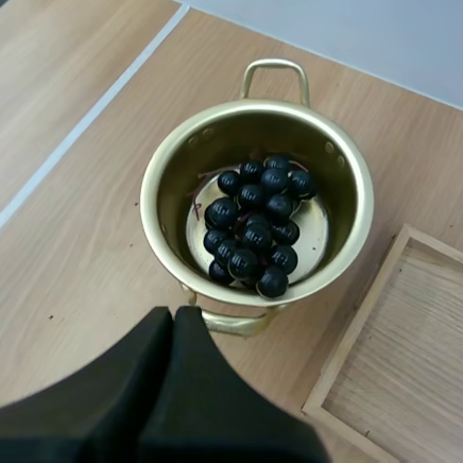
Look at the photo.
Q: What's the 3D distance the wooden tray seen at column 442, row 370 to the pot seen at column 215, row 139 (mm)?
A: 243 mm
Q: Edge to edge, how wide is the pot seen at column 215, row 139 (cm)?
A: 16.5 cm
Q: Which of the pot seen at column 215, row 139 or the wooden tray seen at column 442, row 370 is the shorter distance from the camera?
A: the wooden tray
